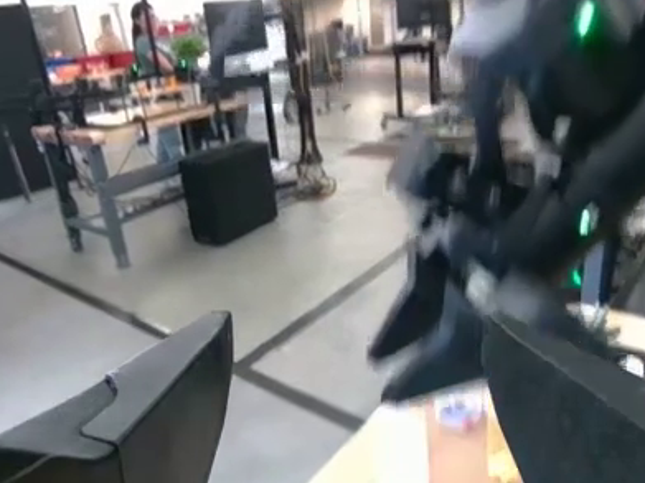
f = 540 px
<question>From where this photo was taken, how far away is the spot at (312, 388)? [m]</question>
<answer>2.03</answer>
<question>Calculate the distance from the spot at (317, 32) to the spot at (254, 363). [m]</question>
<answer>3.74</answer>
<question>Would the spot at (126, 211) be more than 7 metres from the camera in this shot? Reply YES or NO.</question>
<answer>NO</answer>
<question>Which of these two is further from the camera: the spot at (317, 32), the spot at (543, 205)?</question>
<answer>spot at (317, 32)</answer>
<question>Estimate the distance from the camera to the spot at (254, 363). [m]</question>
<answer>2.22</answer>
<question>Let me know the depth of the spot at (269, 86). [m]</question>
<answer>4.19</answer>
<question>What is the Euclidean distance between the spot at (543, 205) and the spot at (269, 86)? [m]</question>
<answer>4.16</answer>
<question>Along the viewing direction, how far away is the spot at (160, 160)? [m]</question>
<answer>3.66</answer>
